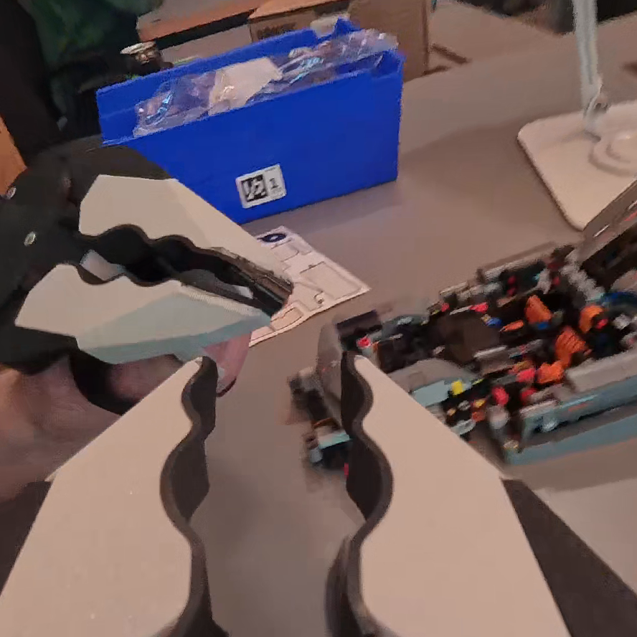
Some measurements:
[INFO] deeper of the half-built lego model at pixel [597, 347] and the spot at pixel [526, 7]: The spot at pixel [526, 7].
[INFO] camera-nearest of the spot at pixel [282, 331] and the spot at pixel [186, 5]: The spot at pixel [282, 331].
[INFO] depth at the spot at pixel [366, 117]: 543 mm.
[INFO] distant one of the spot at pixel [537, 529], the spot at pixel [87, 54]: The spot at pixel [87, 54].
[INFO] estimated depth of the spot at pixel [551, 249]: 365 mm.
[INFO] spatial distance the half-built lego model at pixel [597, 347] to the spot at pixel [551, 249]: 81 mm.
